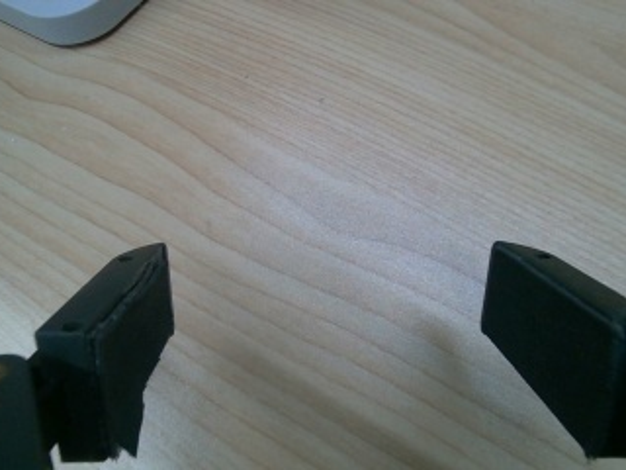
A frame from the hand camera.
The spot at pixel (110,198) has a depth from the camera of 139 mm.
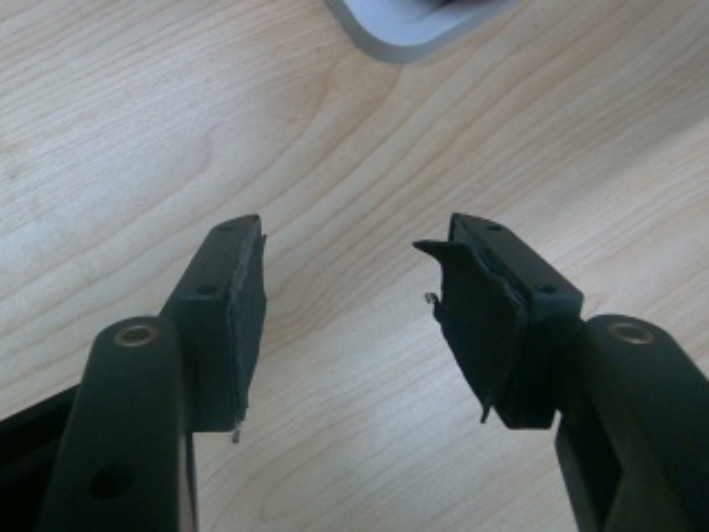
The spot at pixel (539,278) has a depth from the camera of 86 mm.
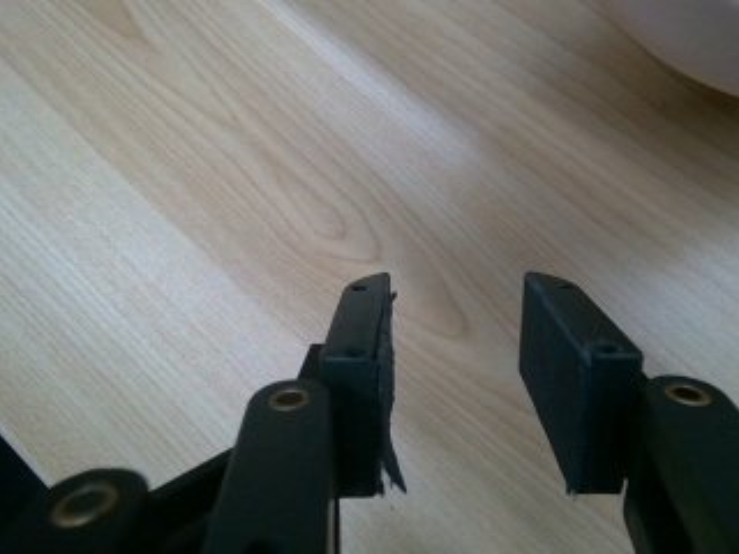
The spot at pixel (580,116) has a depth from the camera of 163 mm.
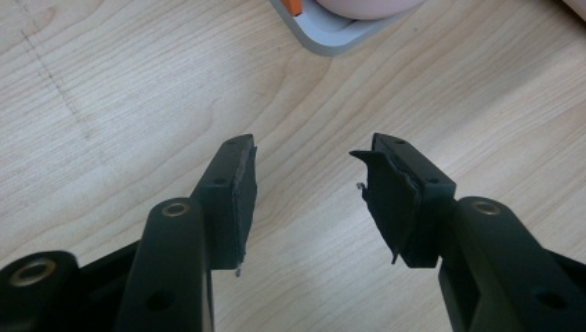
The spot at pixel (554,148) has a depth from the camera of 202 mm.
